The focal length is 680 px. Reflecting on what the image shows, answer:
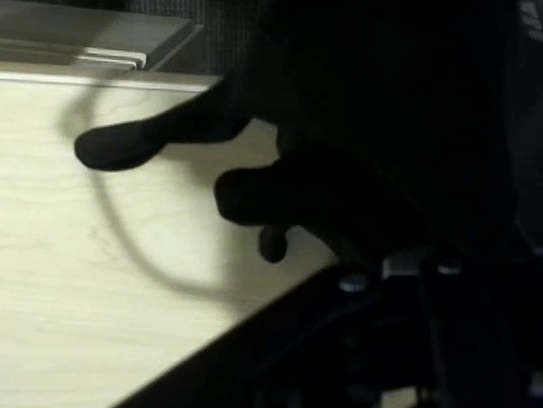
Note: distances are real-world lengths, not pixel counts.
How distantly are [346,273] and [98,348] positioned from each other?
12.62 inches

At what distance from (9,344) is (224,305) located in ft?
0.418

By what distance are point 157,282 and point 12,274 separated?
7.9cm

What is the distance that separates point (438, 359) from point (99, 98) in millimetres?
289

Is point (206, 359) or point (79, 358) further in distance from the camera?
point (79, 358)

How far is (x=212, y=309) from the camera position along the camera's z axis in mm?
398

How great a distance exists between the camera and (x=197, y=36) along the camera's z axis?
1.025 metres

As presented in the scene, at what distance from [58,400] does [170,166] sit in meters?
0.171

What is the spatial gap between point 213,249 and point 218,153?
0.057 meters

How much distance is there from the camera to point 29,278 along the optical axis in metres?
0.398

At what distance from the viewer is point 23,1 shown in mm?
1116

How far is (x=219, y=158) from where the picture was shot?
0.359 metres

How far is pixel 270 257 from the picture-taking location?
379 millimetres

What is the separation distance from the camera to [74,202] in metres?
0.376

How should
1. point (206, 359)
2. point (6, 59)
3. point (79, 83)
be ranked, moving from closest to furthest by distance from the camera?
point (206, 359) → point (79, 83) → point (6, 59)

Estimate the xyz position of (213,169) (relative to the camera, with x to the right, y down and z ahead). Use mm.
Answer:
(-29, -18, 361)

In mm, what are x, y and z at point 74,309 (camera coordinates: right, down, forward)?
(-110, 60, 405)

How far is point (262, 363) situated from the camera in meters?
0.101

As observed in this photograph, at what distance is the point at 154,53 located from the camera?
816 millimetres

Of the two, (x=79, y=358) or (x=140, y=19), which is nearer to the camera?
(x=79, y=358)

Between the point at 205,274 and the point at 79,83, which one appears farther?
the point at 205,274

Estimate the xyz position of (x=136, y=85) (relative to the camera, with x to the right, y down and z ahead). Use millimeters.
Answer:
(-66, -59, 347)

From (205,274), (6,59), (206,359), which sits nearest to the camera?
(206,359)
